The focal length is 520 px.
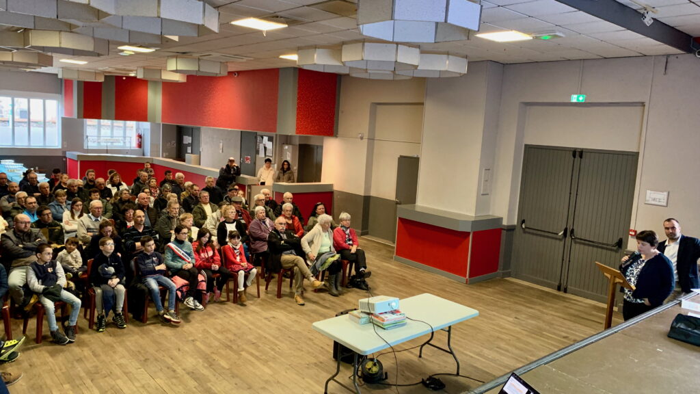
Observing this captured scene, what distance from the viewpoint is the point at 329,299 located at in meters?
7.30

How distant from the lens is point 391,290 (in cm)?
795

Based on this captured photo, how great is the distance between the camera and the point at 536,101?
8305 mm

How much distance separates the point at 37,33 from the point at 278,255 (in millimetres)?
4421

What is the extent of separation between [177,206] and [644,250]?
5.78 meters

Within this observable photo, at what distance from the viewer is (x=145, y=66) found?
514 inches

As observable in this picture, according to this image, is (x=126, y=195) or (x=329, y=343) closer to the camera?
(x=329, y=343)

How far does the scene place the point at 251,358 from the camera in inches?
211

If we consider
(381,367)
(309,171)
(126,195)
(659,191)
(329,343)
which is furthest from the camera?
(309,171)

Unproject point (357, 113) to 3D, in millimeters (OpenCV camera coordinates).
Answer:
(156, -1809, 11367)

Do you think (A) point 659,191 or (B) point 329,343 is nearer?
(B) point 329,343

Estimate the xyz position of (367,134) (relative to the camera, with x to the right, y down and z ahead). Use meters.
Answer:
(0.37, -1.34, 11.18)

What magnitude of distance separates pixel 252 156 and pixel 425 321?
9591mm

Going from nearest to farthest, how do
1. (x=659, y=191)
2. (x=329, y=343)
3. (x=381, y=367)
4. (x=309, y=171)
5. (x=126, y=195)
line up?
(x=381, y=367)
(x=329, y=343)
(x=659, y=191)
(x=126, y=195)
(x=309, y=171)

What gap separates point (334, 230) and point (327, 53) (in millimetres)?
2581

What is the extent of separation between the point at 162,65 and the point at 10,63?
3.13 meters

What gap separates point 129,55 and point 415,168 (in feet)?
20.7

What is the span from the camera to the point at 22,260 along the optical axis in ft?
18.7

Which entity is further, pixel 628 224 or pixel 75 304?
pixel 628 224

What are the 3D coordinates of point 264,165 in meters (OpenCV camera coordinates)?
(-2.11, -0.78, 12.84)

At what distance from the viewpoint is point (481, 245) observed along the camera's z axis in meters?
8.64

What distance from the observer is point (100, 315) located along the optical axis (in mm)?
5719

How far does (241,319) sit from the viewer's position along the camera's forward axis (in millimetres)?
6367
